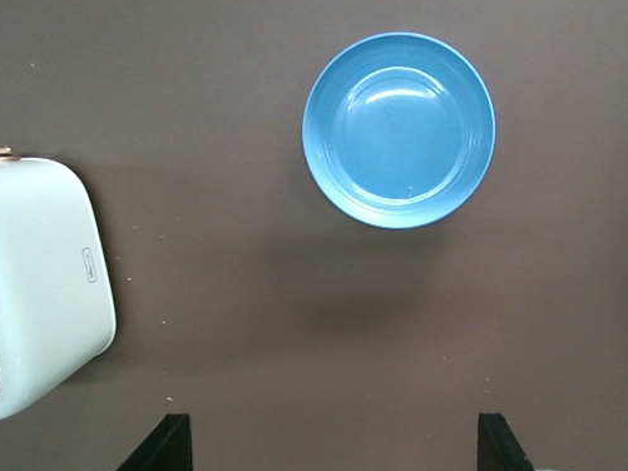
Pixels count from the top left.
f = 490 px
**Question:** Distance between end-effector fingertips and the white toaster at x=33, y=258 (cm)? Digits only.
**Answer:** 40.0

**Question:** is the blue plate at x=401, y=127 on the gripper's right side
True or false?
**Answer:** True

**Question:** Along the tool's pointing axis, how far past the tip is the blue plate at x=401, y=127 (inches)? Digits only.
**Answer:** 14.5

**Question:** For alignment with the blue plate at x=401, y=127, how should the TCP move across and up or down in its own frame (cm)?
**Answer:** right 4.6, up 15.0

